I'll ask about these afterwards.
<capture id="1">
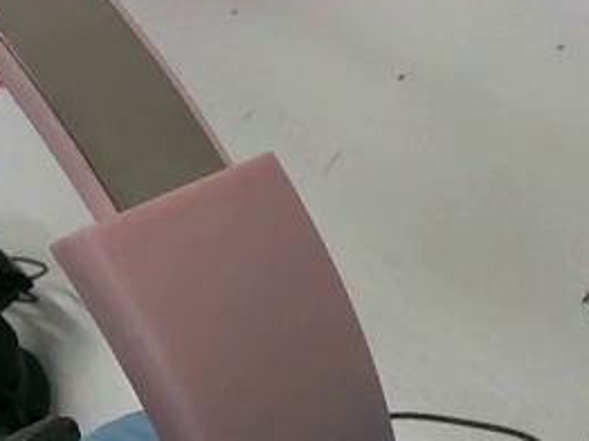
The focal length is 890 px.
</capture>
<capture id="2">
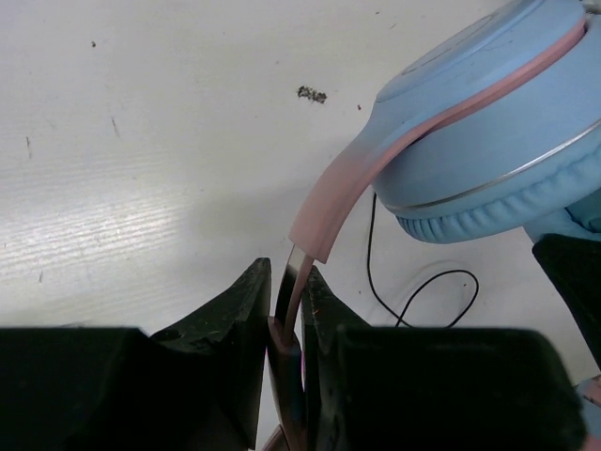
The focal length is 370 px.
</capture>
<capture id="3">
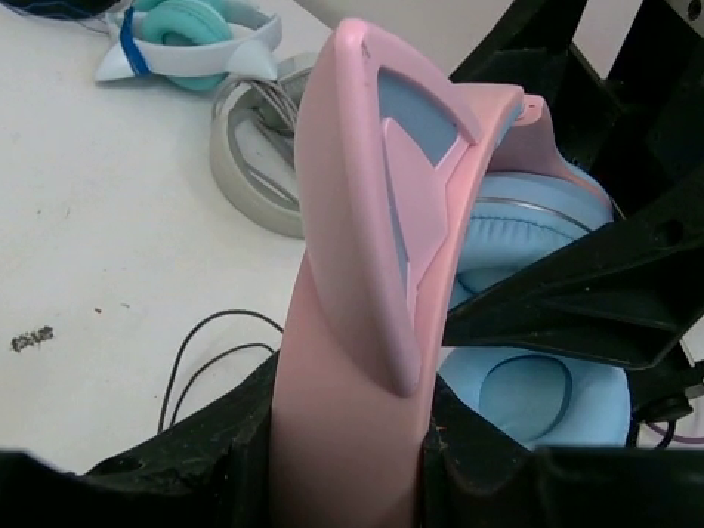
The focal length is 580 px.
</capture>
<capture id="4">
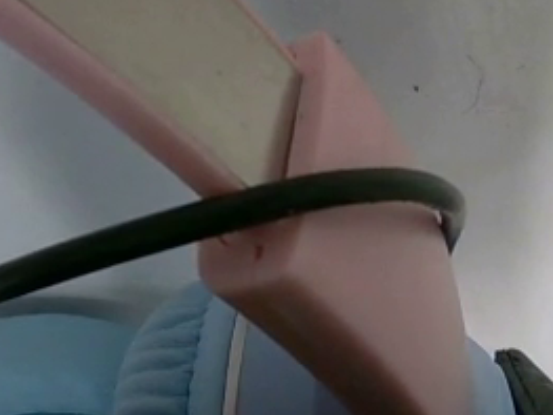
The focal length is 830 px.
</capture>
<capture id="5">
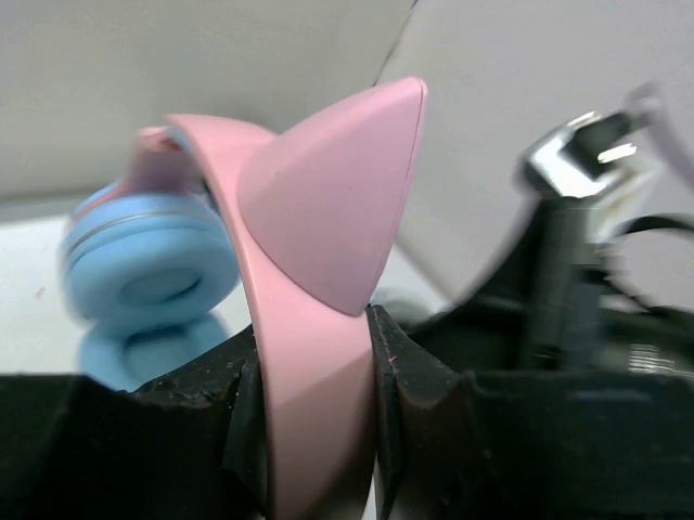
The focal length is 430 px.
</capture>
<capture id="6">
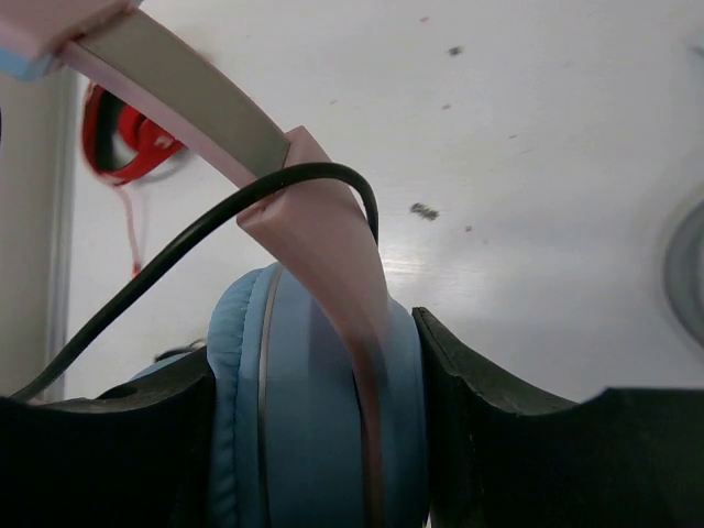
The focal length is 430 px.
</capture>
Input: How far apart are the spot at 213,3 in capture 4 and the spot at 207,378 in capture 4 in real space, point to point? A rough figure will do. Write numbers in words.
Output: forty-nine millimetres
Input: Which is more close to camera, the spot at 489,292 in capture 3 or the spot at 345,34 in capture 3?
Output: the spot at 345,34 in capture 3
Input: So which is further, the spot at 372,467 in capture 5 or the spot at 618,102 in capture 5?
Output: the spot at 618,102 in capture 5
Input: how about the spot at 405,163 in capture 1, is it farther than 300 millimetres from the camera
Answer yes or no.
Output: yes
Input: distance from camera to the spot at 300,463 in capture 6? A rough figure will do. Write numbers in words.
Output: eighty-five millimetres
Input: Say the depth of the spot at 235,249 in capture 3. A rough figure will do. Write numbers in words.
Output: five hundred thirty-five millimetres
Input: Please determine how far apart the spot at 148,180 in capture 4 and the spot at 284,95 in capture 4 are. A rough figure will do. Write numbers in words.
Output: seventy-nine millimetres
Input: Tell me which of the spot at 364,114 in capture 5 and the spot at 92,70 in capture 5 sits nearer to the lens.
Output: the spot at 364,114 in capture 5
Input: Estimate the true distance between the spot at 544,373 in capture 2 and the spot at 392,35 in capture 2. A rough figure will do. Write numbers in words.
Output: four hundred five millimetres
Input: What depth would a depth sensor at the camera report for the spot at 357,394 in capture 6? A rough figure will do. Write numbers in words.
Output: ninety-six millimetres
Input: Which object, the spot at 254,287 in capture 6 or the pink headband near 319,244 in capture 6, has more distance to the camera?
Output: the spot at 254,287 in capture 6
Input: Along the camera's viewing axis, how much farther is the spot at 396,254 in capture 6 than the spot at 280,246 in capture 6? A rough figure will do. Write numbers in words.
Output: three hundred seventy-nine millimetres
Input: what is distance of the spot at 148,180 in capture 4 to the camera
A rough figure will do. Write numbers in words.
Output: one hundred fifty-three millimetres
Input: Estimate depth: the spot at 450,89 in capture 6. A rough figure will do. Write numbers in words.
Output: four hundred forty-three millimetres
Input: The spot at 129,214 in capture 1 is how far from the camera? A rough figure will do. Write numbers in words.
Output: eighty-eight millimetres
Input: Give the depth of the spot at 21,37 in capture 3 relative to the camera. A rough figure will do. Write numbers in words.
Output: five hundred sixty-nine millimetres
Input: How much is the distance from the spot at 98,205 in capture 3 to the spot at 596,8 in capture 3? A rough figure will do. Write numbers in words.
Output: five hundred fifty millimetres
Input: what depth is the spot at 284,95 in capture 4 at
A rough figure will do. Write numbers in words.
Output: seventy-seven millimetres
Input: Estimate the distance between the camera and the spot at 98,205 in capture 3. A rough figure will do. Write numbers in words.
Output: five hundred three millimetres
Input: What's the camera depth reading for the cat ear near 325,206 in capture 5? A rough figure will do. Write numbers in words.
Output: ninety millimetres
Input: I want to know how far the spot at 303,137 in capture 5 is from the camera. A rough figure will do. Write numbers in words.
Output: ninety-one millimetres
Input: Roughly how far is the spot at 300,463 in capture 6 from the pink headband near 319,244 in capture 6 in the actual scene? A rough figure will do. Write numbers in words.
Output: forty-four millimetres
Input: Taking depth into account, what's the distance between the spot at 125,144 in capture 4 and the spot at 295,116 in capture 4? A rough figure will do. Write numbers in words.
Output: seventy-two millimetres
